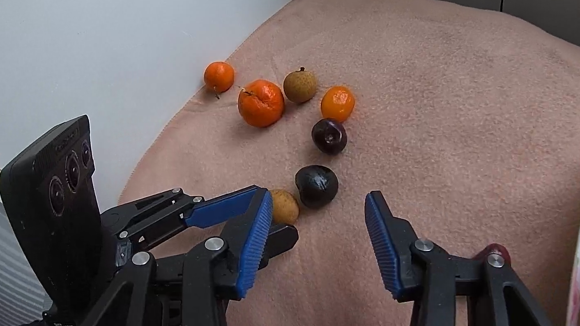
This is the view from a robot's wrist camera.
Q1. Which of these is closer to the viewer: the orange at pixel (260, 103) or the pink blanket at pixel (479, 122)?
A1. The pink blanket.

Q2. Test: the orange at pixel (260, 103) width greater than 2 centimeters?
A2. Yes.

